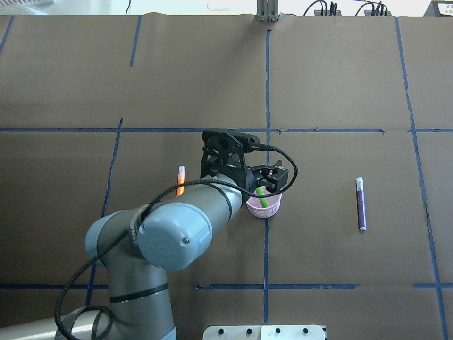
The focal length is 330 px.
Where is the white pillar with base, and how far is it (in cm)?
(211, 332), 71.0 cm
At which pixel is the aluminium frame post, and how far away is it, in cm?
(267, 10), 99.2 cm
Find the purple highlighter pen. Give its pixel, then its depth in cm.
(359, 183), 84.2 cm
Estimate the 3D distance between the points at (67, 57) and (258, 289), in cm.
86.6
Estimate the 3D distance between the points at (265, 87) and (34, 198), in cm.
66.1
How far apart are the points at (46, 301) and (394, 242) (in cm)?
80.5
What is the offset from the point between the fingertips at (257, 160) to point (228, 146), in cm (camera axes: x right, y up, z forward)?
-3.3, 1.5, -18.1
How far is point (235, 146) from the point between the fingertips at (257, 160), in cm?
18.8
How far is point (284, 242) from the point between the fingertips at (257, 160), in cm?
23.4
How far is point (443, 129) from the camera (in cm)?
90.0
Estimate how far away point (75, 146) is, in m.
0.87
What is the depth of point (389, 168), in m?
0.86
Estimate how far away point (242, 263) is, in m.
0.77
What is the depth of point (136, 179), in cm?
84.6
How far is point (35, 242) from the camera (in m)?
0.79
